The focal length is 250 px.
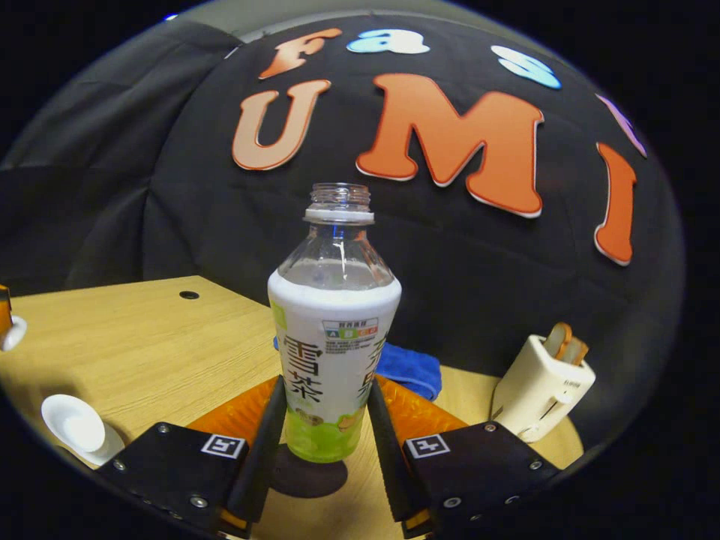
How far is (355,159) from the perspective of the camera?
0.422 metres

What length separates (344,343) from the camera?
88 millimetres

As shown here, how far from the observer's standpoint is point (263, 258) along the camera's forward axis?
1.698 ft

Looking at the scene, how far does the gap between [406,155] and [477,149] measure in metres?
0.136

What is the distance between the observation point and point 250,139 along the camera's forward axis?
47.8 cm

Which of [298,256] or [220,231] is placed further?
[220,231]

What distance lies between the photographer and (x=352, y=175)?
42.9 cm

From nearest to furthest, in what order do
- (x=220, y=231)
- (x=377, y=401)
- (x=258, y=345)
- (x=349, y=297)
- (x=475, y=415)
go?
(x=349, y=297)
(x=377, y=401)
(x=475, y=415)
(x=258, y=345)
(x=220, y=231)

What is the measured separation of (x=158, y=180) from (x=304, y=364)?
2.948 ft

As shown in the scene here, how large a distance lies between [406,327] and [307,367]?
380 mm

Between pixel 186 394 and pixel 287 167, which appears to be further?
pixel 287 167

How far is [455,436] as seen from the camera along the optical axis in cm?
6.7

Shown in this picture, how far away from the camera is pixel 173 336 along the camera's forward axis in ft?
1.029

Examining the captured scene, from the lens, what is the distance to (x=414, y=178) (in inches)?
15.70

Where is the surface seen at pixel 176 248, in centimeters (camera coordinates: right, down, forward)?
(-56.2, -8.1, 58.4)

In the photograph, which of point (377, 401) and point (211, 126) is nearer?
point (377, 401)

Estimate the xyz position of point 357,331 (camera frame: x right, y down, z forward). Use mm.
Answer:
(-1, 26, 88)

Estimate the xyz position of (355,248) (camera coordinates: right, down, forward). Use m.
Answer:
(-0.002, -0.010, 0.098)

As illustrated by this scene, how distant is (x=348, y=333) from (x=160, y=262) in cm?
83.1

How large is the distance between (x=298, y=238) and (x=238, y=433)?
17.62 inches

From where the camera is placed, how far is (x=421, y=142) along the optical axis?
1.233 ft

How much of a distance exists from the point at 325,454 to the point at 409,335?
34.8 centimetres

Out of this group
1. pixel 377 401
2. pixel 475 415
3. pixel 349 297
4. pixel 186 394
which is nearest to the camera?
pixel 349 297
